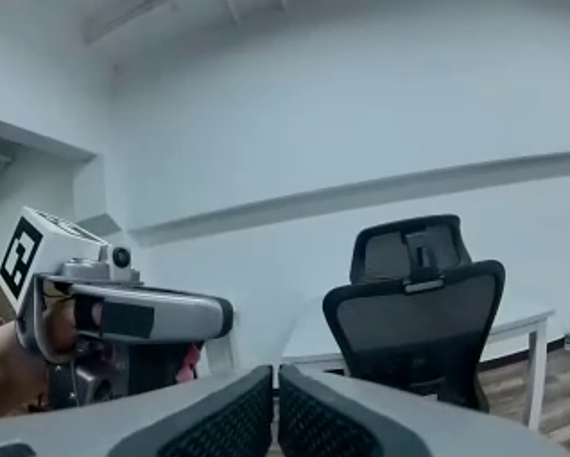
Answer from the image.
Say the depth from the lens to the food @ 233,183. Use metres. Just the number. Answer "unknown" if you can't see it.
unknown
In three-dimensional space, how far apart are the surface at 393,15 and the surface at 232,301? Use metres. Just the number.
2.52
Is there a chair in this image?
yep
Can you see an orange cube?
nope
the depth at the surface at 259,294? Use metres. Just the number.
1.91
